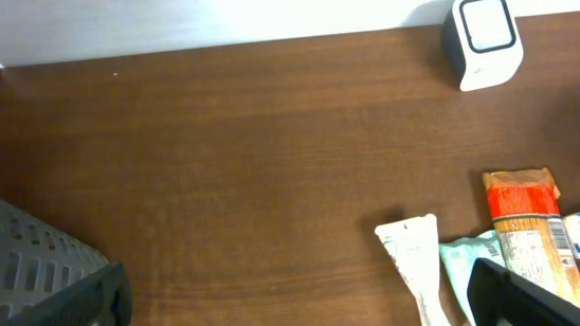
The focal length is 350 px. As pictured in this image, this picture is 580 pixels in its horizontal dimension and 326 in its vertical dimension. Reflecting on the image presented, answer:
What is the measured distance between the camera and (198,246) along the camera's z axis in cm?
47.8

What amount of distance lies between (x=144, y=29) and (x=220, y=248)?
38.6 cm

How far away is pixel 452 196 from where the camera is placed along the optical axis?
0.48 m

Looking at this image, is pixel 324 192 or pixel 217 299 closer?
pixel 217 299

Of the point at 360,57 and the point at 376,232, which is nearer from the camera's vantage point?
the point at 376,232

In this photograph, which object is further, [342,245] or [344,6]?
[344,6]

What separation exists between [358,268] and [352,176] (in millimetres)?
129

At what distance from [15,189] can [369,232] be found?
0.54m

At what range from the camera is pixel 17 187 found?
53.5 cm

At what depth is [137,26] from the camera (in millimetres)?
575

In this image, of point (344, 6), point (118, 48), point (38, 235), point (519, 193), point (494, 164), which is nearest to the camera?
point (38, 235)

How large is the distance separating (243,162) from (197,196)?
8.4 cm

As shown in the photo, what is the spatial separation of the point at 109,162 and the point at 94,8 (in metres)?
0.24

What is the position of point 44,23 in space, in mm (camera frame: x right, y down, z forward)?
(-393, -224, 558)

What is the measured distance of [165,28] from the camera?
1.904 feet

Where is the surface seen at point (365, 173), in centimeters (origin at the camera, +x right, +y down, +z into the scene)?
(11.1, 1.5, 50.0)

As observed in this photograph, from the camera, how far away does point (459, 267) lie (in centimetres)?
41.5

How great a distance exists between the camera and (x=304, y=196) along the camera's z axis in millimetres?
494

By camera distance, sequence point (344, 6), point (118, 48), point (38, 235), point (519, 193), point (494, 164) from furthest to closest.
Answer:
point (118, 48) > point (344, 6) > point (494, 164) > point (519, 193) > point (38, 235)

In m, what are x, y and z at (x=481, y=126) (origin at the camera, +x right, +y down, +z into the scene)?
(0.294, -0.056, 0.515)

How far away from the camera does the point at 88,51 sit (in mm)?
618

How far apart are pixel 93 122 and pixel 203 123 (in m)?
0.19

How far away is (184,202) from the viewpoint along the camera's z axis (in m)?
0.50
